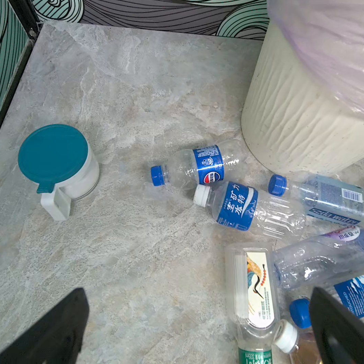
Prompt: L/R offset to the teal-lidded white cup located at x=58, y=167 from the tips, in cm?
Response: left by 18.1cm

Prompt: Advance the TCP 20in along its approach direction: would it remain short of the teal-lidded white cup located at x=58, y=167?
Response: no

